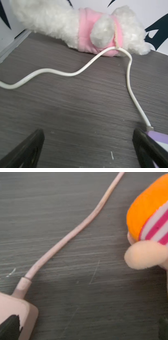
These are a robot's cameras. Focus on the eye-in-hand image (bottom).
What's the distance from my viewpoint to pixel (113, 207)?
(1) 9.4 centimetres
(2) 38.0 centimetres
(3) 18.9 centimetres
3

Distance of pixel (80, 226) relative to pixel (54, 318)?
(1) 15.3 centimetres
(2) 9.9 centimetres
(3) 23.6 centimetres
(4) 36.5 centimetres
2

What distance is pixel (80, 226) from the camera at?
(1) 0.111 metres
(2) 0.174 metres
2

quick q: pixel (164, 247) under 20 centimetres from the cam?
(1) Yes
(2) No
1

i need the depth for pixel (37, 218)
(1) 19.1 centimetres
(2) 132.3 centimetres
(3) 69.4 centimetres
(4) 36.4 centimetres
1

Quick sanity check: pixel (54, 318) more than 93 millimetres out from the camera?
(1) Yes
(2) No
1

